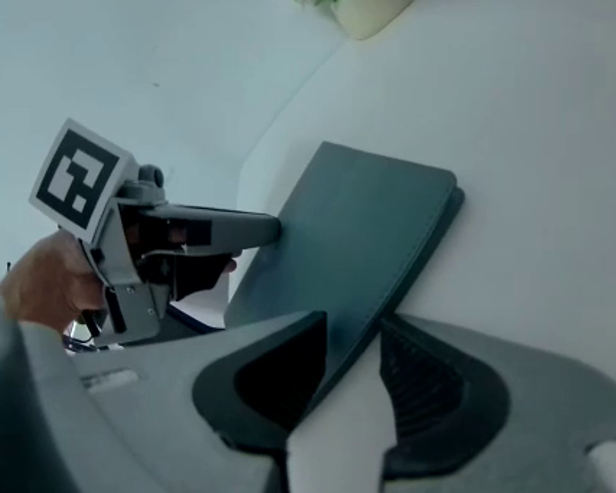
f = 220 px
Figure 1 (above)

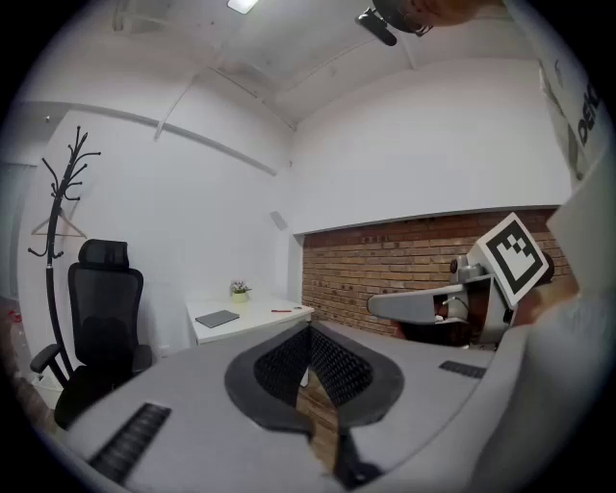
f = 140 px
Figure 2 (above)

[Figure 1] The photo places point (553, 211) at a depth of 2 in.
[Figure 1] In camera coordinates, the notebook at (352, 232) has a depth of 5 in.
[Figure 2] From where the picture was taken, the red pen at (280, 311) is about 40 in away.
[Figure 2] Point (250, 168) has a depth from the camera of 58 in.
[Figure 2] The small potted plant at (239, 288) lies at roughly 46 in from the camera.
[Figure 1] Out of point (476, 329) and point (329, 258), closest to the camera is point (476, 329).
